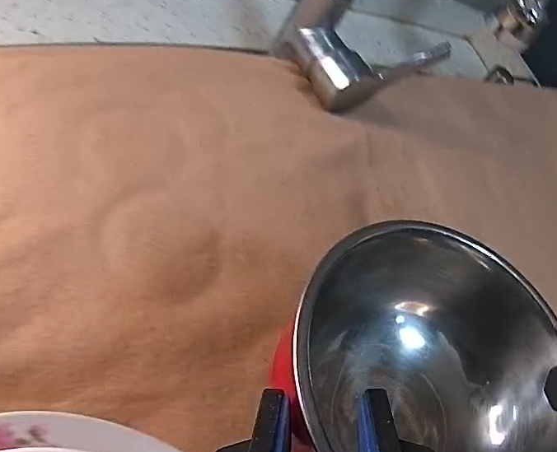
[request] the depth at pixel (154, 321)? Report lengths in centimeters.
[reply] 23.3 cm
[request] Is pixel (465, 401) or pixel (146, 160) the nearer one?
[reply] pixel (465, 401)
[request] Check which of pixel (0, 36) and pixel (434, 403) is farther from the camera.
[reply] pixel (0, 36)
